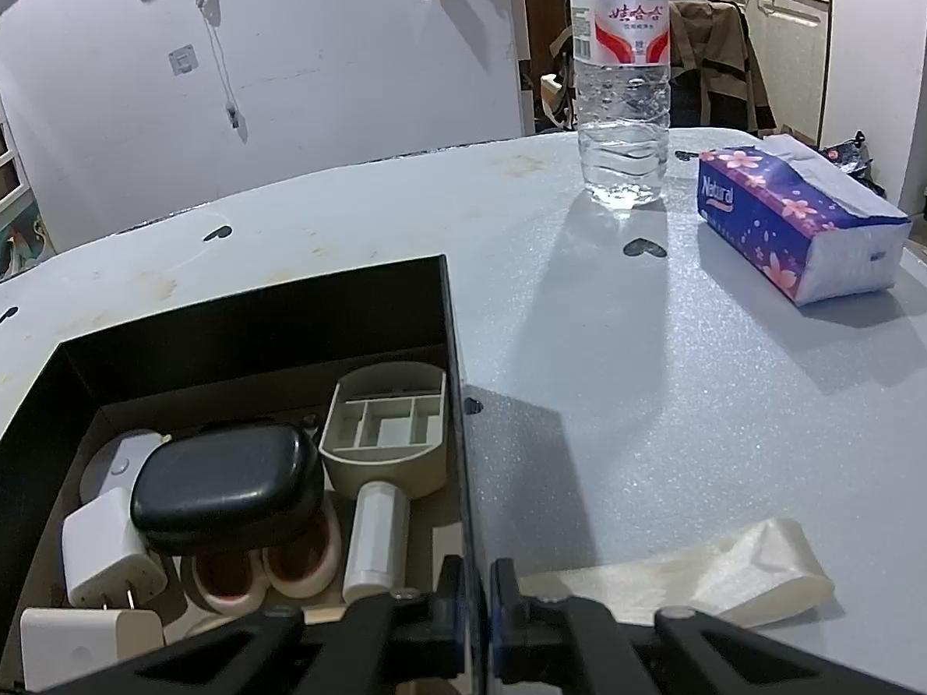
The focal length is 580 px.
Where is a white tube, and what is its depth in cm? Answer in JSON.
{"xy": [378, 538], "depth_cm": 18.6}
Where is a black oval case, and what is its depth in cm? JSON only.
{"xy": [229, 483], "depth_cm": 18.7}
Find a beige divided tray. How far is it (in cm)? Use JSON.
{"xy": [389, 428], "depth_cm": 23.0}
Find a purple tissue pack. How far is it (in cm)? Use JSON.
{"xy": [801, 222], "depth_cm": 25.5}
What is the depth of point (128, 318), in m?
0.368
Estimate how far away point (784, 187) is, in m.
0.278
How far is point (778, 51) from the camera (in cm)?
150.8
